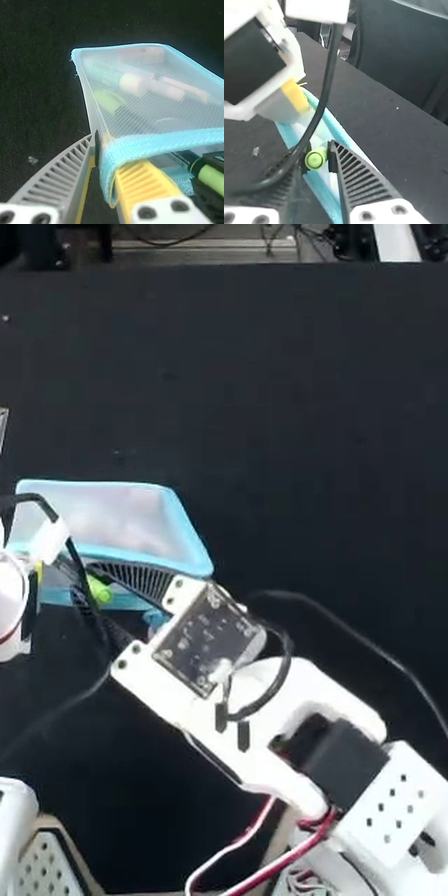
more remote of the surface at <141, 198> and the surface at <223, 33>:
The surface at <223, 33>.
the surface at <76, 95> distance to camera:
11.6 inches.
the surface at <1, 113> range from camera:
11.6 inches.
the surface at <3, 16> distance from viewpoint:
13.1 inches.
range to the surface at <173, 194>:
3.2 inches.
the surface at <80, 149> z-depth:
4.7 inches.
